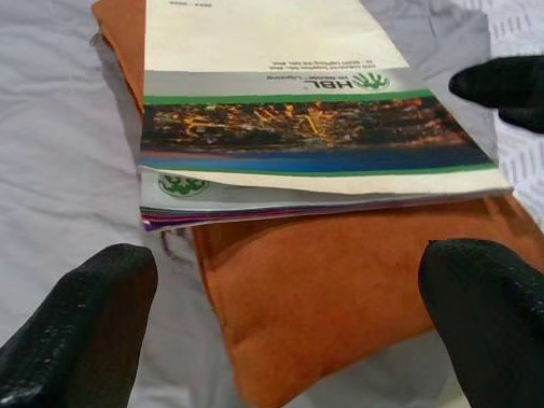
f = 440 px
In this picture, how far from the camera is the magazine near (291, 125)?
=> Approx. 27.3 centimetres.
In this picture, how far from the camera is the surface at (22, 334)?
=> Approx. 6.2 centimetres.
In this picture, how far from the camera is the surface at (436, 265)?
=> Approx. 9.7 centimetres.
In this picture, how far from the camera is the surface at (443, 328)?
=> Approx. 9.3 centimetres.
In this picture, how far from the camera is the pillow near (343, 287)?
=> Approx. 22.0 centimetres.
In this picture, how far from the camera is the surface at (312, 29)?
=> Approx. 37.7 centimetres.
